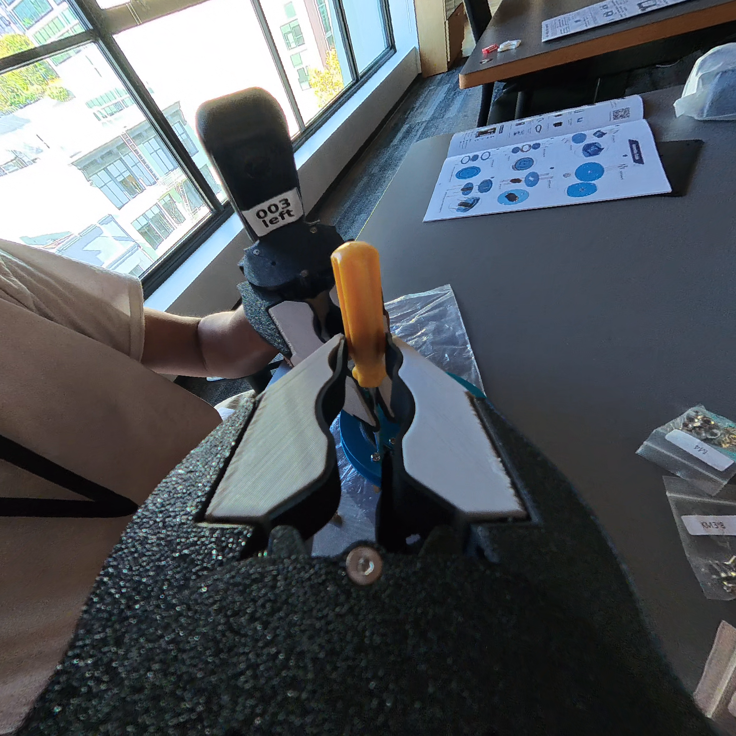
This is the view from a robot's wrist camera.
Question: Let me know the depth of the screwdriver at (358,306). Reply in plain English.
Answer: From the viewpoint of this photo, the screwdriver at (358,306) is 0.123 m away.

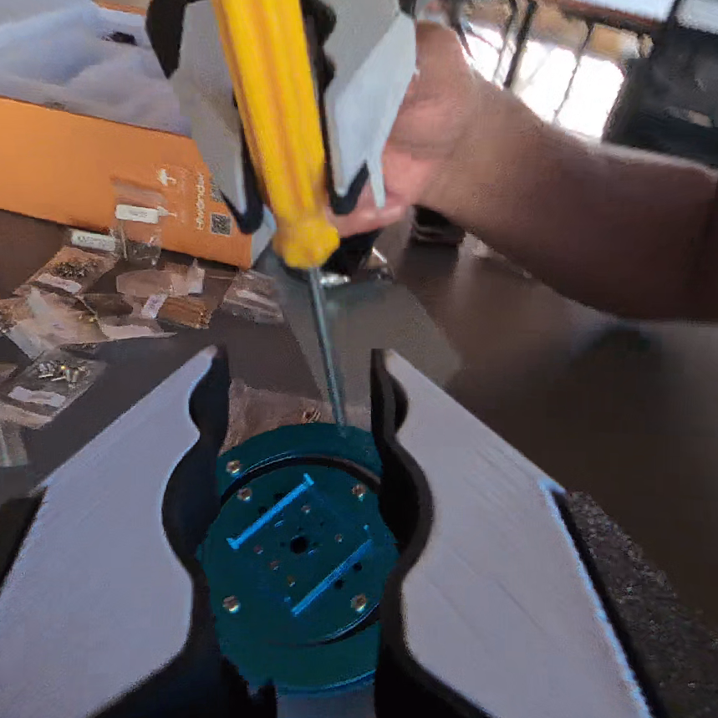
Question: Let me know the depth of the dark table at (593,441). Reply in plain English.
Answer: From the viewpoint of this photo, the dark table at (593,441) is 0.420 m away.

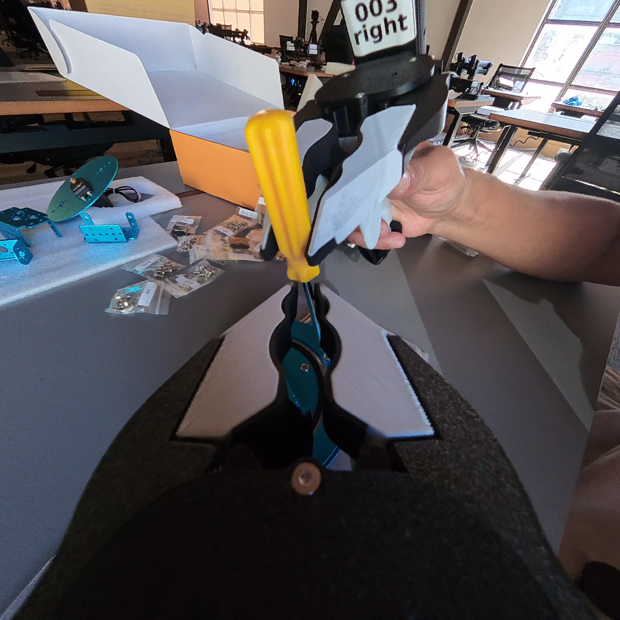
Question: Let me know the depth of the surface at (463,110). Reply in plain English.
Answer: From the viewpoint of this photo, the surface at (463,110) is 1.995 m away.

